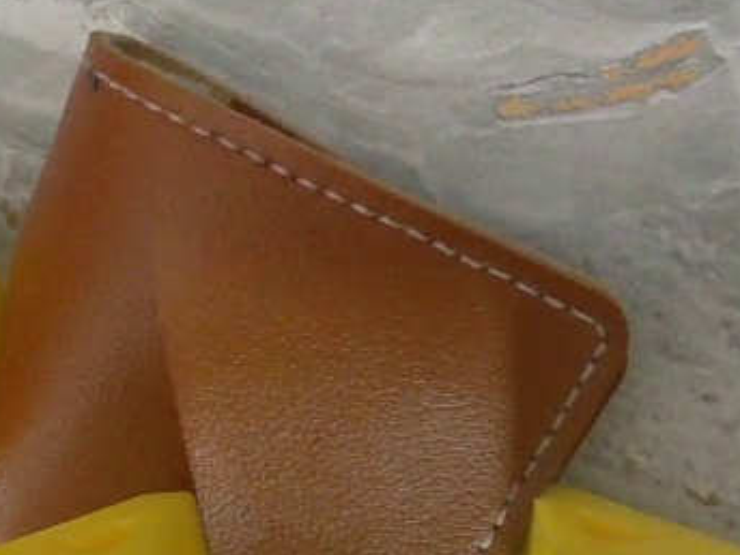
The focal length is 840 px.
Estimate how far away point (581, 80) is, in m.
0.095
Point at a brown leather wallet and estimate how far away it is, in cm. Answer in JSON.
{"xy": [244, 325], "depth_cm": 8.8}
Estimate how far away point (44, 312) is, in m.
0.096
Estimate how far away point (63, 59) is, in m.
0.122
